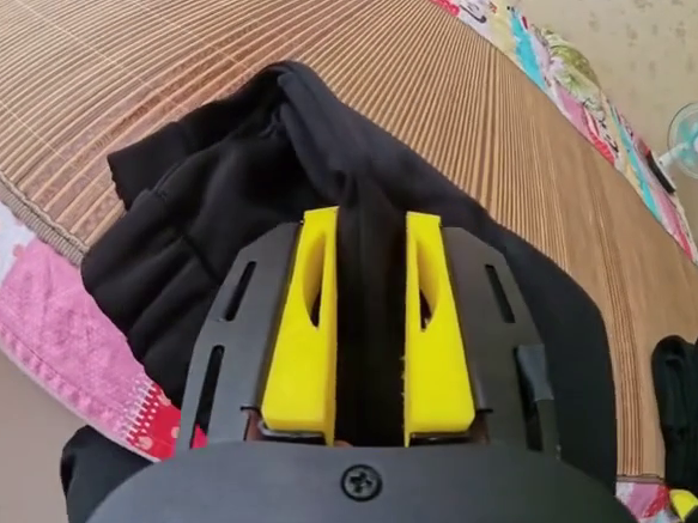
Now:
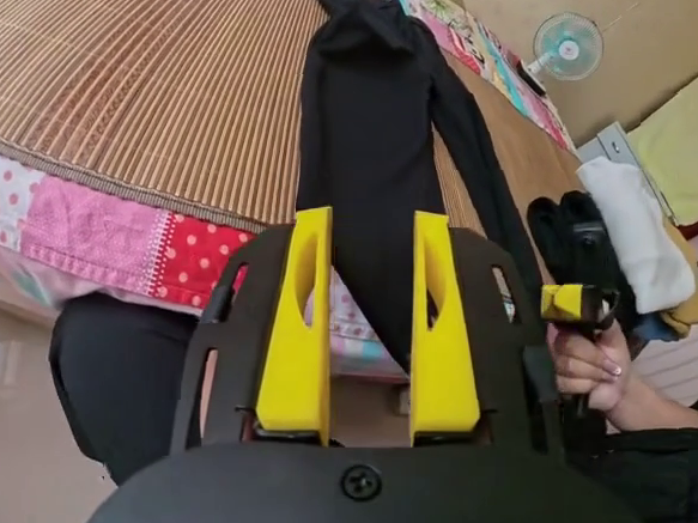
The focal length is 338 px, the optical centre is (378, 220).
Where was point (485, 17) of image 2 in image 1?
[618, 98]
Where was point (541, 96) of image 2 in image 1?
[670, 194]
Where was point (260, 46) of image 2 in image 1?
[369, 106]
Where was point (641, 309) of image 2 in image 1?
out of view
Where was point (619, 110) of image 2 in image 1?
out of view
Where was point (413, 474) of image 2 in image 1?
on the gripper
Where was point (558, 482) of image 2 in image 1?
on the gripper
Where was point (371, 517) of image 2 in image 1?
on the gripper
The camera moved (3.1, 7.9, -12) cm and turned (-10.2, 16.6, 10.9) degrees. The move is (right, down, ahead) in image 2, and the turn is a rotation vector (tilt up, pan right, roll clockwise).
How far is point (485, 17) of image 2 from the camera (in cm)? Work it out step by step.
Same point in image 1: (618, 98)
Lens distortion: too large to triangulate
Depth by eye ≈ 166.2 cm
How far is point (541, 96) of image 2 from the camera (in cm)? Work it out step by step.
Same point in image 1: (670, 194)
Lens distortion: too large to triangulate
Depth by eye ≈ 167.4 cm
